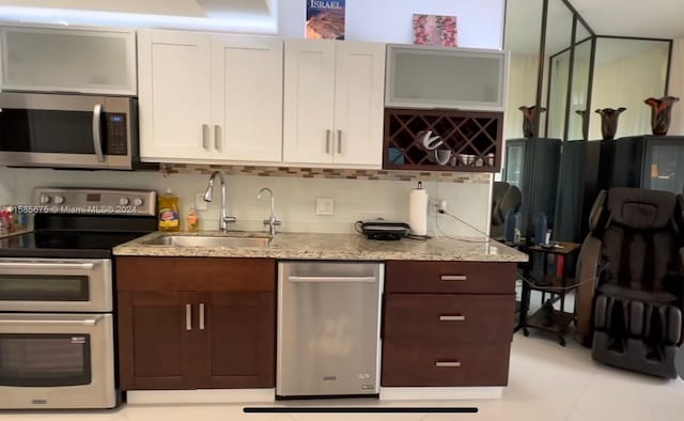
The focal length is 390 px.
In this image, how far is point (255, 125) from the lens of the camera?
2305 mm

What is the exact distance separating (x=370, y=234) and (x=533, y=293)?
276cm

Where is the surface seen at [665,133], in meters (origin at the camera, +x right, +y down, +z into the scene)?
(2.92, -0.70, 3.56)

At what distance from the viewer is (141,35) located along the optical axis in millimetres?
2207

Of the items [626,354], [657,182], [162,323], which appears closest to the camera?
[162,323]

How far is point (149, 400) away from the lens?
214 centimetres

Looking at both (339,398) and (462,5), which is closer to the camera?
(339,398)

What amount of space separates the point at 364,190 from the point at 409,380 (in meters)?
1.21

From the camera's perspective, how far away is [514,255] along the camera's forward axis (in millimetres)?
2143

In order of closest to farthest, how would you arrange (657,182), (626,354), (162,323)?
(162,323)
(626,354)
(657,182)

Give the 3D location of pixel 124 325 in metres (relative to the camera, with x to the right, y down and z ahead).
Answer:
(-1.12, 0.59, 2.03)

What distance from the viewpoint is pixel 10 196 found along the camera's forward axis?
2.50 meters

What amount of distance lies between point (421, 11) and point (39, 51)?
90.4 inches

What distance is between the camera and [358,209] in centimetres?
269

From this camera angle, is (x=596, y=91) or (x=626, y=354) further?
(x=596, y=91)

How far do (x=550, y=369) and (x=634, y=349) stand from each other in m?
0.53

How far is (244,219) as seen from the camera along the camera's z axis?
8.69 ft

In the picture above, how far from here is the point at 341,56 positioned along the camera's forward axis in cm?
229

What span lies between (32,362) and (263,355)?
1141mm

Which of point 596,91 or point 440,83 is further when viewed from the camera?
point 596,91

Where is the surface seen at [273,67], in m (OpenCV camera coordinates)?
(-0.40, -0.82, 2.27)

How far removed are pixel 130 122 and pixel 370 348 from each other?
1821mm

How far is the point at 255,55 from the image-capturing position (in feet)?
7.41
